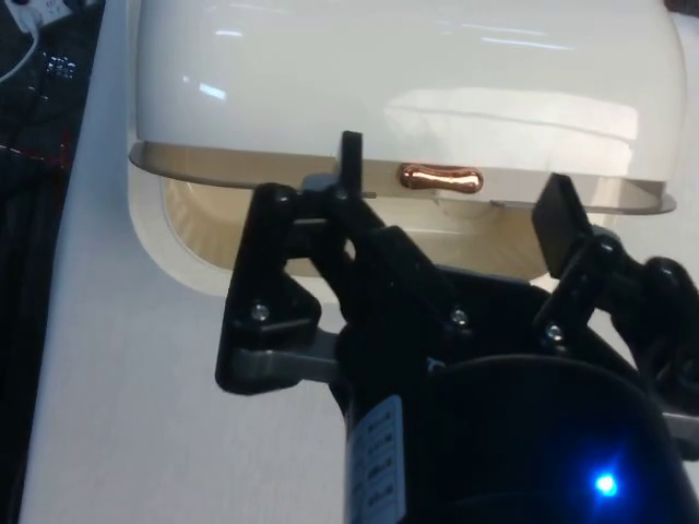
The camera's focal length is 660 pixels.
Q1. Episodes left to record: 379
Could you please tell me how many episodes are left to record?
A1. There are 379 episodes left to record.

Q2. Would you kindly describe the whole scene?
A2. A black robotic gripper with its jaws apart reaches towards a glossy, cream-coloured container whose lid is partly open. The container rests on a pale surface, and a darker area with a white power socket and cable can be seen at the upper left.

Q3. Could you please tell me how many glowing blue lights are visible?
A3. One blue light

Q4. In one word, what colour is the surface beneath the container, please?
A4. White

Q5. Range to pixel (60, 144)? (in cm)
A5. 131.0

